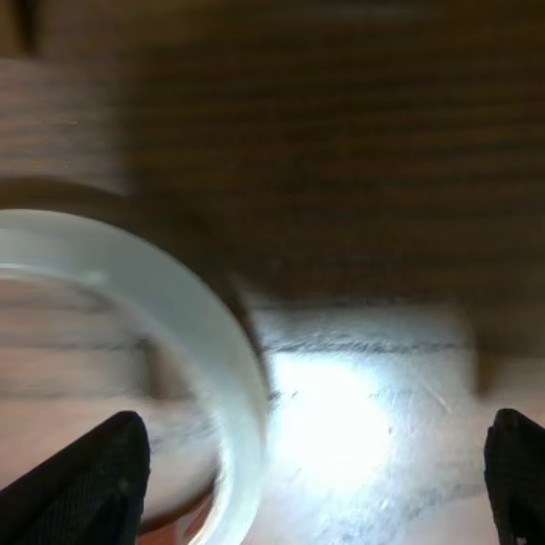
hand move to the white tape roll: left: 5.1 centimetres, up: 4.0 centimetres and forward: 0.8 centimetres
